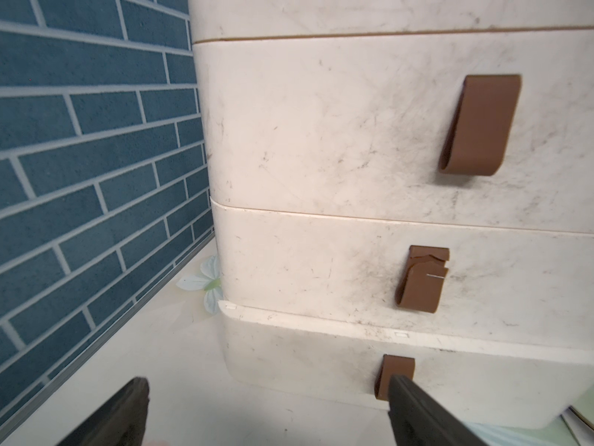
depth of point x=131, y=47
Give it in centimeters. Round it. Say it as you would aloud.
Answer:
twenty-nine centimetres
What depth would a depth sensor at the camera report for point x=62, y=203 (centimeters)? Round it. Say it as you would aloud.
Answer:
twenty-three centimetres
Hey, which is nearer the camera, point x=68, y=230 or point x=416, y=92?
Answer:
point x=416, y=92
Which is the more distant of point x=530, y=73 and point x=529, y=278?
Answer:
point x=529, y=278
